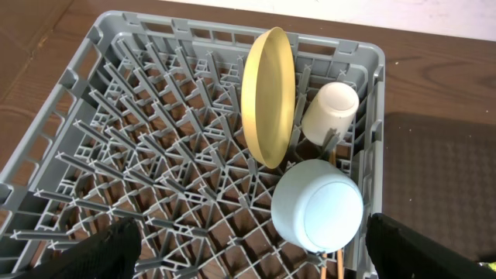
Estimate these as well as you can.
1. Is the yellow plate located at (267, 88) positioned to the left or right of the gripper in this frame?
The answer is right.
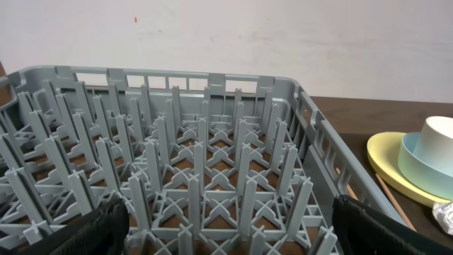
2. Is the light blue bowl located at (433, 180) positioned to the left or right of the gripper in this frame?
The answer is right.
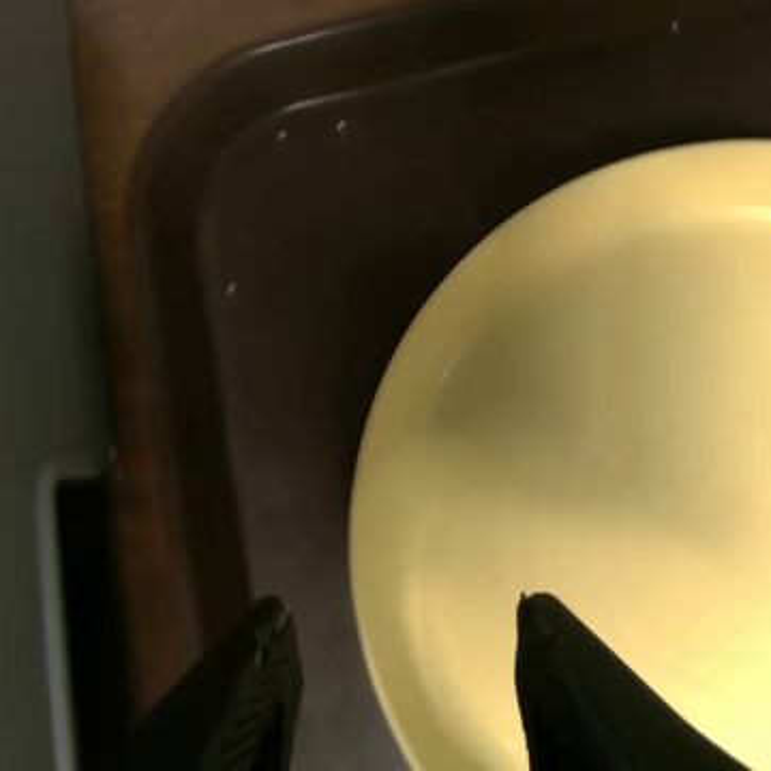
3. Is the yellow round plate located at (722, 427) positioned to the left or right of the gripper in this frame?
The answer is right.
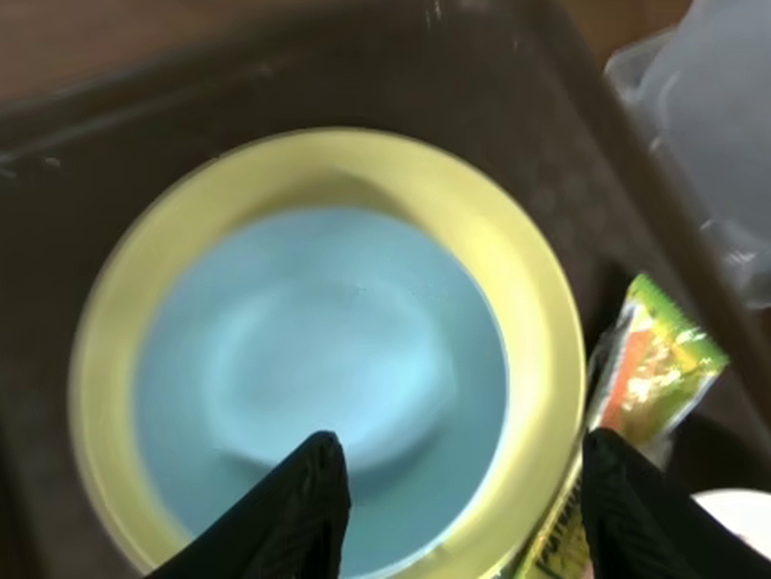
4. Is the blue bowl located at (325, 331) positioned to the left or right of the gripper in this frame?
The answer is left.
